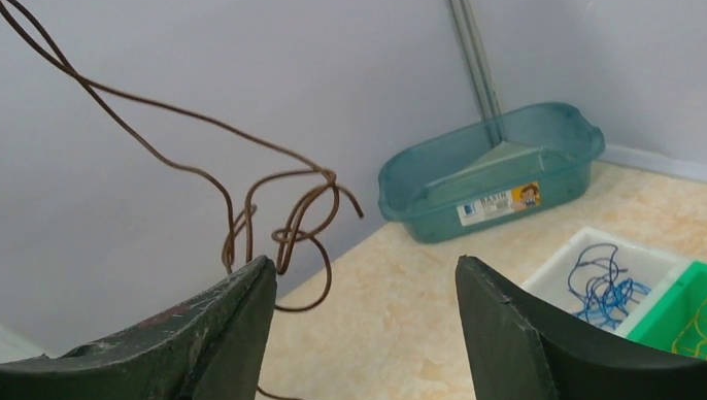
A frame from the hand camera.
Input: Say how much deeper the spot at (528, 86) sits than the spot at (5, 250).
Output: 20 cm
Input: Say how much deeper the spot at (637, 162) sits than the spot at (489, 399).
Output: 58 cm
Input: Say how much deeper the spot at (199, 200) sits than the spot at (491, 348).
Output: 63 cm
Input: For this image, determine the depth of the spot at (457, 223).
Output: 70 cm
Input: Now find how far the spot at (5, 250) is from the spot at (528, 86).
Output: 89 cm
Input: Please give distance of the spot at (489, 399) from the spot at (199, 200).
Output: 69 cm
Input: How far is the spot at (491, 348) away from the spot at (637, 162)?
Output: 73 cm
